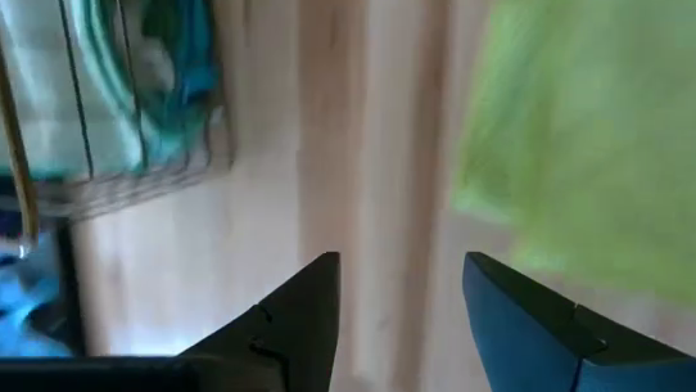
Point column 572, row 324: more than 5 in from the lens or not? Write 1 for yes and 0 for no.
0
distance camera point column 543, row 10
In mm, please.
approx. 151 mm
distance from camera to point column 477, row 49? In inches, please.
approx. 7 in
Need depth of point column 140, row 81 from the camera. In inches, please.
approx. 9 in
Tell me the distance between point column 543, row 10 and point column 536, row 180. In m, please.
approx. 0.06 m
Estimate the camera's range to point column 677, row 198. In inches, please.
approx. 5 in
